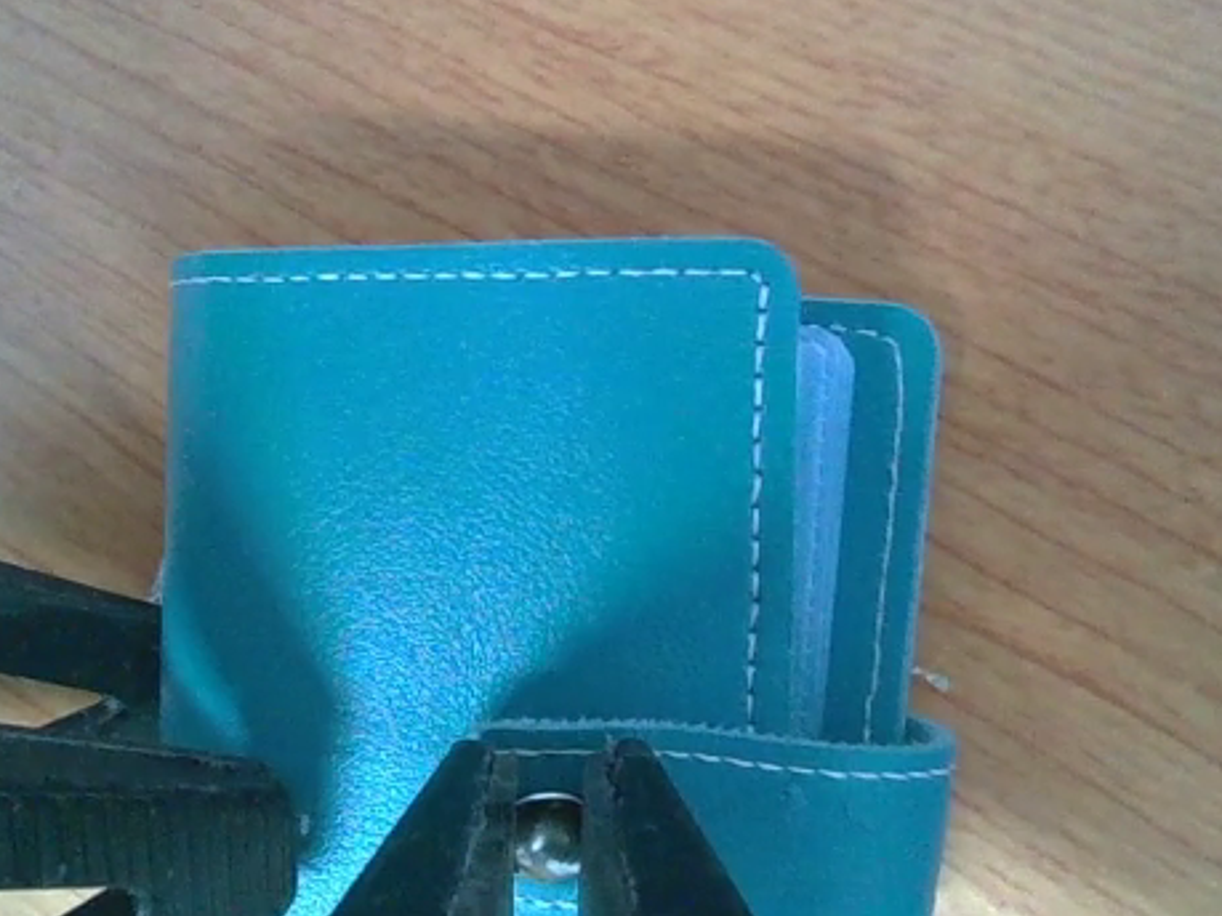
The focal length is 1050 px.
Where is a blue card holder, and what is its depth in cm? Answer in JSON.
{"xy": [549, 499], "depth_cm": 9.7}
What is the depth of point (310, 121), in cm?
12.6
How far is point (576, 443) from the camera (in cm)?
9.6
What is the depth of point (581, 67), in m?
0.115
